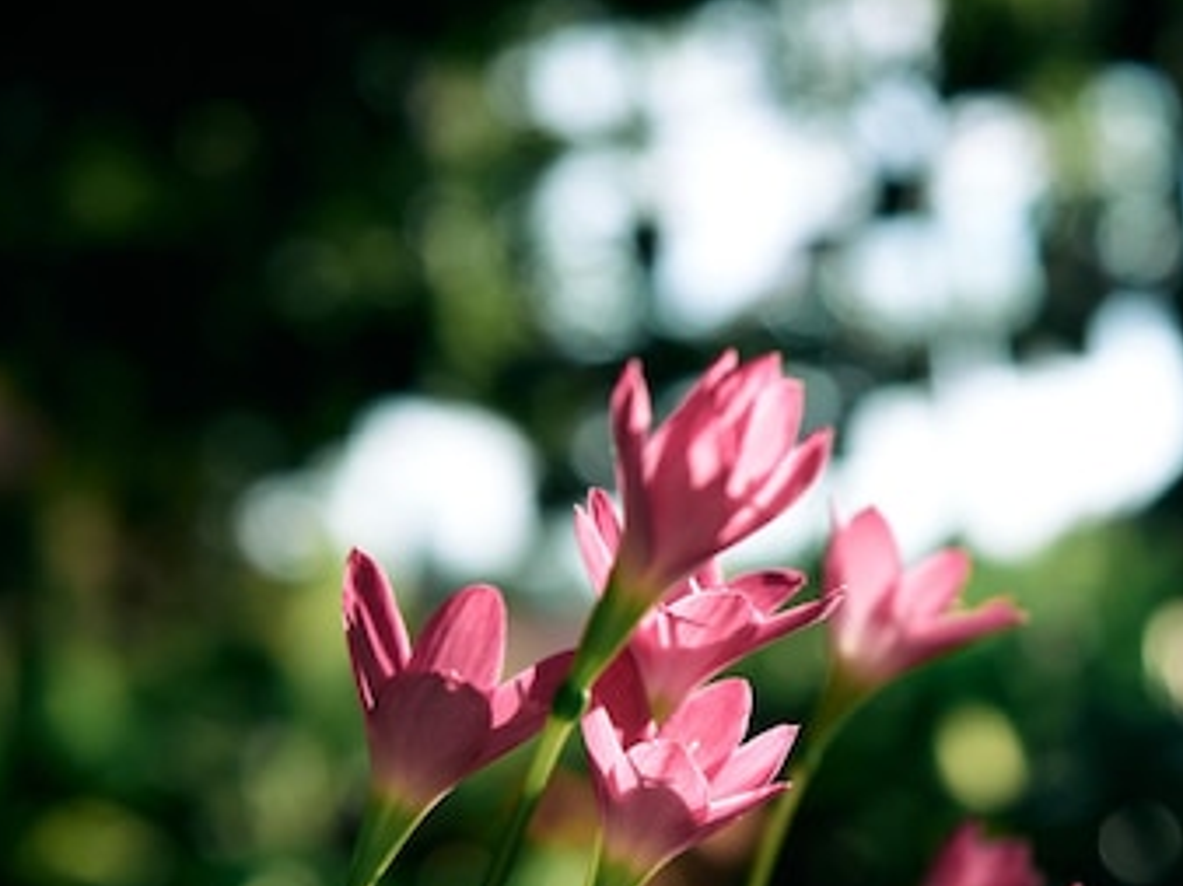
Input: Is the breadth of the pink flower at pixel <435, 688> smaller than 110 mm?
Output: yes
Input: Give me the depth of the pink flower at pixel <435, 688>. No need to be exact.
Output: 514 mm
